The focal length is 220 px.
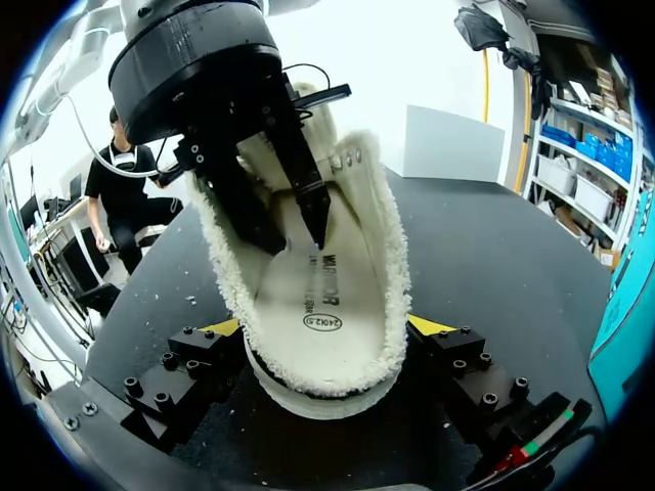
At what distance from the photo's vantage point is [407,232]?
0.705ft

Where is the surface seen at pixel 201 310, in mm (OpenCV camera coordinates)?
(-90, 48, 129)

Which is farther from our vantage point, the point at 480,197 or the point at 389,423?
the point at 480,197

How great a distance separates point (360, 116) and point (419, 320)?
159.7cm

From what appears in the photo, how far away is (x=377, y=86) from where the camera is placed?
4.019 ft

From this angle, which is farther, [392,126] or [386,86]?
[386,86]

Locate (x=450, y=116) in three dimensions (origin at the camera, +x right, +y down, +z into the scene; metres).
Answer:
(0.234, -0.244, 0.313)

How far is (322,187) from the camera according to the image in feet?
0.442

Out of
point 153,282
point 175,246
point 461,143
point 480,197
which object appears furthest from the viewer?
point 461,143

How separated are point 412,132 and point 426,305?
12.82 inches

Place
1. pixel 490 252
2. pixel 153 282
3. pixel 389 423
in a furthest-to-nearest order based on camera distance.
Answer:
1. pixel 490 252
2. pixel 153 282
3. pixel 389 423

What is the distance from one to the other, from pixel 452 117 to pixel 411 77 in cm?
134.5

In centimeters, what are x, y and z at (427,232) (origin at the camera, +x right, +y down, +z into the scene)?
(10.5, -1.1, 21.3)

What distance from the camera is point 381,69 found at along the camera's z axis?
1.140 metres

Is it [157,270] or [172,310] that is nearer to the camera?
[172,310]

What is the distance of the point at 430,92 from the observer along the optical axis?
119.0cm

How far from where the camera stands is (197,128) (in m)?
0.089

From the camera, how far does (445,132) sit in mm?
334

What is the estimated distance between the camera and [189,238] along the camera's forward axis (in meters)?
0.212

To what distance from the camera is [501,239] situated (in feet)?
0.644

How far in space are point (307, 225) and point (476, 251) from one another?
0.553 ft

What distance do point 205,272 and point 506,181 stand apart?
7.740ft

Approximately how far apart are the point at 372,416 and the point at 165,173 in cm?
18.6
